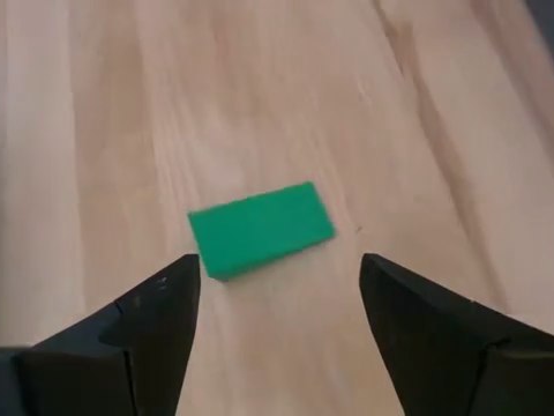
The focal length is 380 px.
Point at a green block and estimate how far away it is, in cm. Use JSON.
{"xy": [259, 229], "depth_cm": 16.9}
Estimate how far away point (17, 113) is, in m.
0.236
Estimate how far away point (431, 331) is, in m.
0.074
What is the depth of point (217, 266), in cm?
15.9
